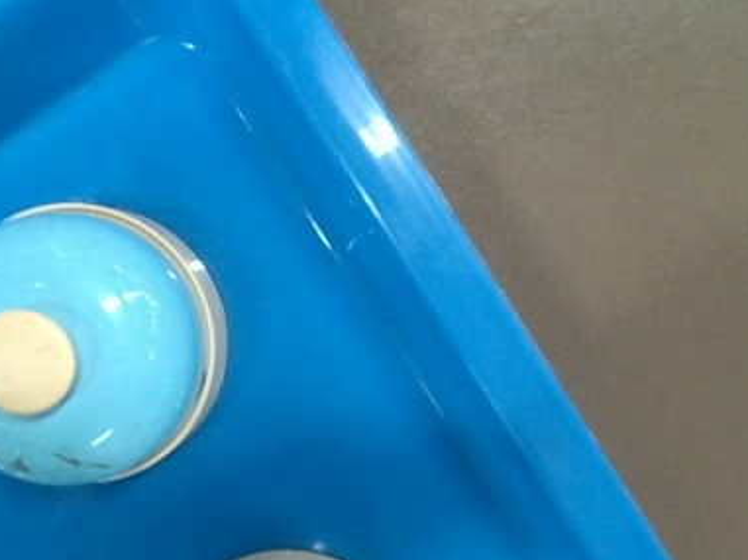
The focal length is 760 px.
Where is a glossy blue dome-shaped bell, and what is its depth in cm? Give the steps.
Pixel: (75, 321)
Endpoints: (72, 203), (72, 484)
Apparent size = 484 - 203 = 281 px
Real size ~ 6.0 cm
Distance from the camera = focal length * real size / apparent size = 760 * 6.0 / 281 = 16.2 cm
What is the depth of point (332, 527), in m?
0.192
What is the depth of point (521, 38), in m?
0.178
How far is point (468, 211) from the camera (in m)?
0.183
